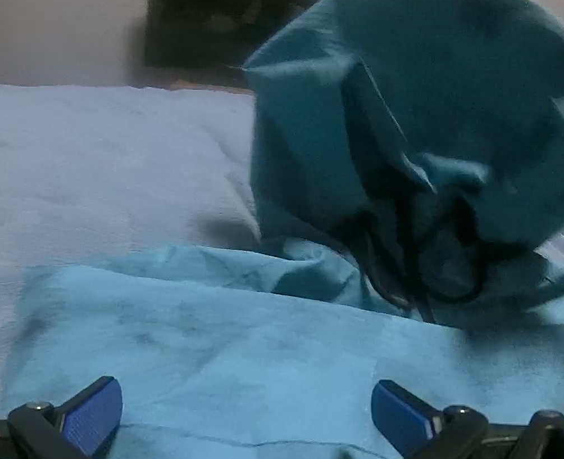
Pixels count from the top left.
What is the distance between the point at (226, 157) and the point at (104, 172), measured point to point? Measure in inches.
Going straight from the point at (226, 157) to the point at (104, 172) covers 6.6 inches.
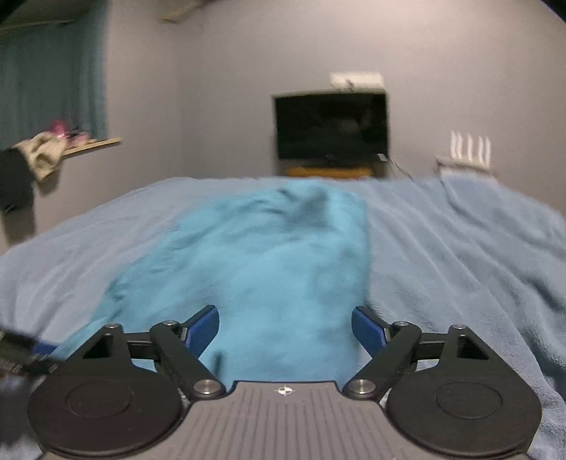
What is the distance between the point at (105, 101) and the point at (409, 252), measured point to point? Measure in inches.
Going straight from the point at (105, 101) to the point at (409, 252) covers 101.6 inches.
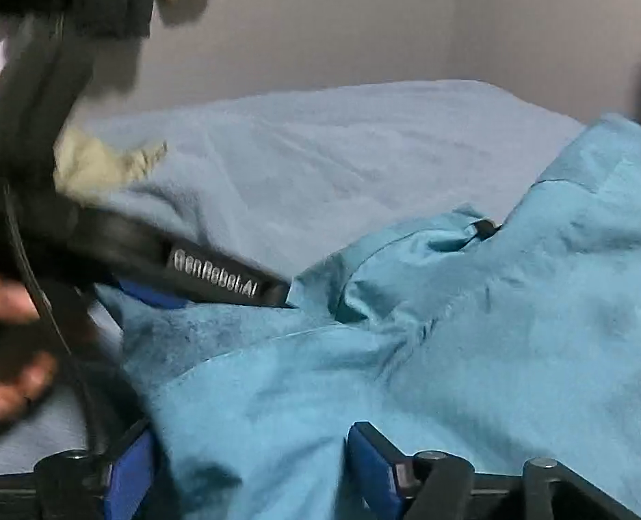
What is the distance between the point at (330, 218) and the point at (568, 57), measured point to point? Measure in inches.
Going straight from the point at (330, 218) to the point at (568, 57) covers 87.7 inches.
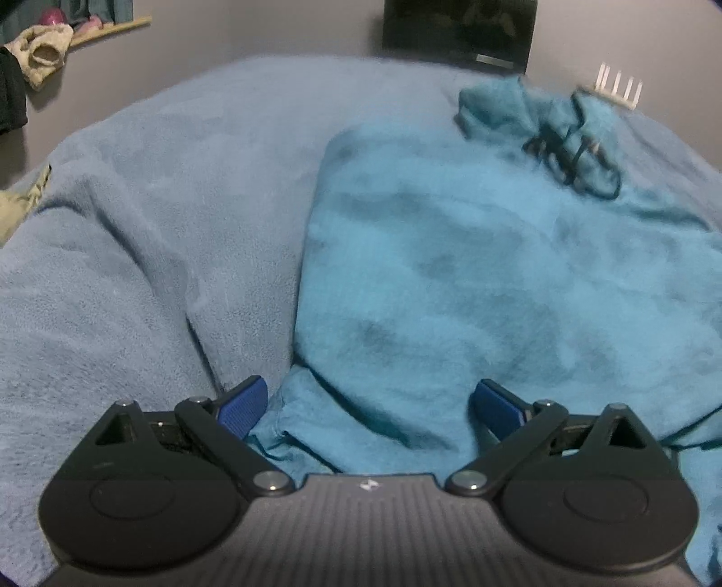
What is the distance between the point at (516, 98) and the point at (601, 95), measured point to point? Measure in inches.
Going straight from the point at (516, 98) to the point at (601, 95) covers 70.9 inches.
